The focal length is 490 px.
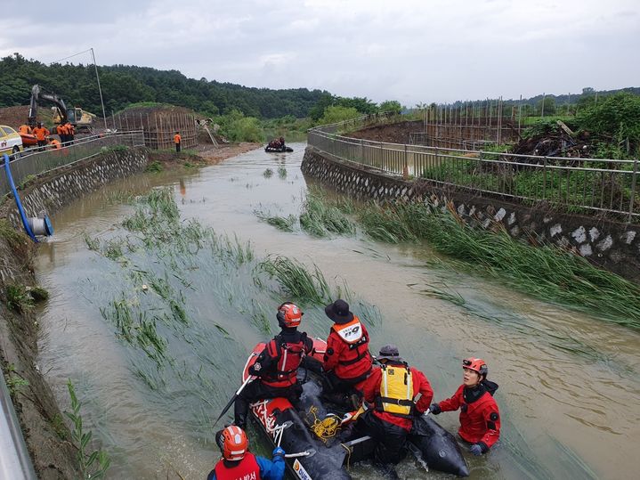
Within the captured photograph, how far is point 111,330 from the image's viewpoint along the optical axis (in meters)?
7.40

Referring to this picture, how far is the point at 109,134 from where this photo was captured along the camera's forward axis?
83.2 feet

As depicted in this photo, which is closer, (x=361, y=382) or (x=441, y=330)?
(x=361, y=382)

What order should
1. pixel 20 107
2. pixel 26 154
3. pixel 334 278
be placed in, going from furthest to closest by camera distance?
pixel 20 107, pixel 26 154, pixel 334 278

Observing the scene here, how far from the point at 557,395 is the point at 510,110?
1000 inches

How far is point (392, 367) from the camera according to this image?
4.48m

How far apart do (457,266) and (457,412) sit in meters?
4.41

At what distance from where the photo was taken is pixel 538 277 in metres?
8.26

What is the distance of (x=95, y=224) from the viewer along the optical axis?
1433cm

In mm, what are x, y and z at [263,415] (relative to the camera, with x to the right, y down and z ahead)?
(-558, 1746, 4926)

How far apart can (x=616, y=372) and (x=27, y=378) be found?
6.47 meters

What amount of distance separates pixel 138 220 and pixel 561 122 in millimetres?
11186

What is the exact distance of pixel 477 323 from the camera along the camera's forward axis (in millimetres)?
7266

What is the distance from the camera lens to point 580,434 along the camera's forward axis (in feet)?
16.1

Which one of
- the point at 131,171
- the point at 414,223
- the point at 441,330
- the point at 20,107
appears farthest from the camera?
the point at 20,107

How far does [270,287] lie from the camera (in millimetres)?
8883

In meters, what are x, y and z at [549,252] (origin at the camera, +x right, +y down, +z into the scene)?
(3.93, 0.21, 8.48)

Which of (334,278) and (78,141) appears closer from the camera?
(334,278)

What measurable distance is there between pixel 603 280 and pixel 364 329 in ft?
15.3

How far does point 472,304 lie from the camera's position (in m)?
7.82

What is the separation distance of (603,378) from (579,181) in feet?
14.9

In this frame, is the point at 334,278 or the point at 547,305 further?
the point at 334,278

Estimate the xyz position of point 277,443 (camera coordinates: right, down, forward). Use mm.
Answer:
(-398, 1897, 4605)
